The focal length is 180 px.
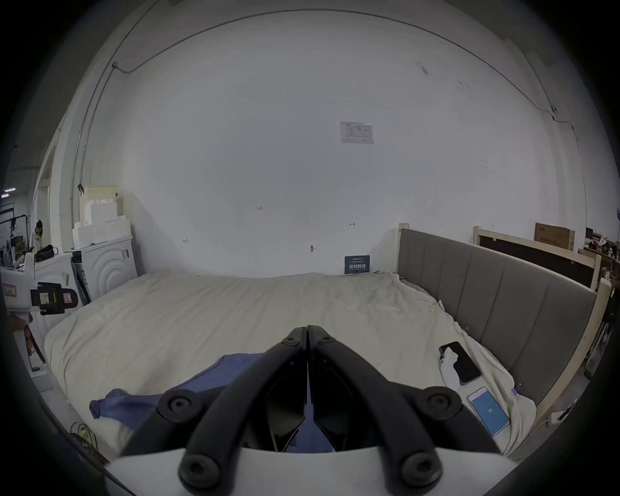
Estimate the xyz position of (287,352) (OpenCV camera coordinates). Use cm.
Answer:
(-1.1, 4.8, 7.6)

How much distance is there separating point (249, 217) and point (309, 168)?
0.51m

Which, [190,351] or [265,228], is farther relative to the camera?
[265,228]

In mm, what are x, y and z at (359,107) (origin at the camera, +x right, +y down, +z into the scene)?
(346, -995, 1011)

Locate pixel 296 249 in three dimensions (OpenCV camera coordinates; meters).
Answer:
(-0.093, 0.004, 1.221)

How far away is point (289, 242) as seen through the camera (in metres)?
1.21

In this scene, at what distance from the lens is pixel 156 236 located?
121.4cm

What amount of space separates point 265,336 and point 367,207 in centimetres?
98.1

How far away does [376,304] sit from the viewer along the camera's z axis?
0.75 metres

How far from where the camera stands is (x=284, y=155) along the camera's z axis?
3.613 ft

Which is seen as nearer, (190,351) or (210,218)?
(190,351)

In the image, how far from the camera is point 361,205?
1.16 metres

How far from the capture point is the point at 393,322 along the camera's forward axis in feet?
1.99

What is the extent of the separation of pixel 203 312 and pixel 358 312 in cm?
67.7

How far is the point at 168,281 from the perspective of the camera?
1.03m

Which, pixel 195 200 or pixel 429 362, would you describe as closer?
pixel 429 362

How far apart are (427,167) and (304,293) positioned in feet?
4.02

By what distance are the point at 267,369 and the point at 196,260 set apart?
57.76 inches

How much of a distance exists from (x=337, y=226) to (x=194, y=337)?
39.70 inches

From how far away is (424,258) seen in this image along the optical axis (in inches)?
31.28

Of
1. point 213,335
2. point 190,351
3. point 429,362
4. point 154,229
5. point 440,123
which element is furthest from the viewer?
point 154,229

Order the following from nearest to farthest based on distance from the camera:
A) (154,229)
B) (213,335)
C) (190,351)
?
1. (190,351)
2. (213,335)
3. (154,229)

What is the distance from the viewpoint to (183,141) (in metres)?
1.06
